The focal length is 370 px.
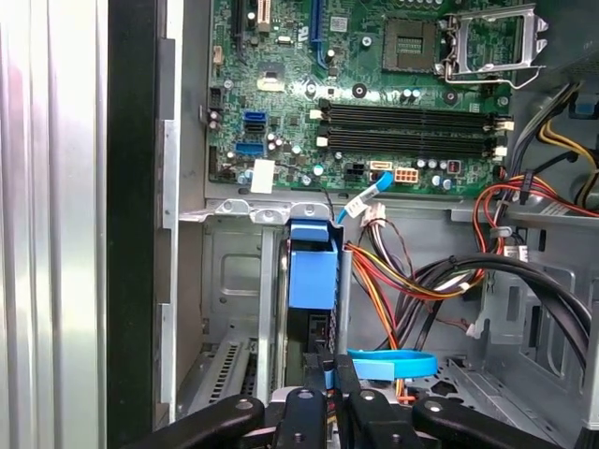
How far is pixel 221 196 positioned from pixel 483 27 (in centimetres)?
25.2

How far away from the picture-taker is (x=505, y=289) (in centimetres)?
26.9

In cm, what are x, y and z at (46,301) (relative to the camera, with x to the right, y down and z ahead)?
(-22.3, 6.4, 32.3)

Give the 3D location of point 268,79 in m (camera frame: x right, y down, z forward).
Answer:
(-0.025, -0.119, 0.293)

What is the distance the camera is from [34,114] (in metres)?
0.309

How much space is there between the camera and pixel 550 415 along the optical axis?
0.796 ft

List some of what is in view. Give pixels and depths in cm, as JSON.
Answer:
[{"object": "blue ribbon", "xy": [393, 363], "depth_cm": 16.2}, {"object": "disk", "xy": [312, 271], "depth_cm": 16.7}]

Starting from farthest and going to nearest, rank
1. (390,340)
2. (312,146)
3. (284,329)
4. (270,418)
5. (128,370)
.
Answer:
(312,146) > (390,340) > (284,329) > (128,370) > (270,418)

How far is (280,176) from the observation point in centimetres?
30.1

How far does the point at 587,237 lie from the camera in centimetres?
21.6

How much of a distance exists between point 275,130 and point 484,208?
6.98 inches

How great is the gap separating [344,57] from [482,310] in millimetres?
220

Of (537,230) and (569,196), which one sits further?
(569,196)

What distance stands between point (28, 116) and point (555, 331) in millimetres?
466

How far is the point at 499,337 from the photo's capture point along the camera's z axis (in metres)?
0.272

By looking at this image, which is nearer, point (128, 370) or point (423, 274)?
point (128, 370)

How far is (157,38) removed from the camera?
143 millimetres

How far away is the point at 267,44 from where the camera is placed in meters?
0.291
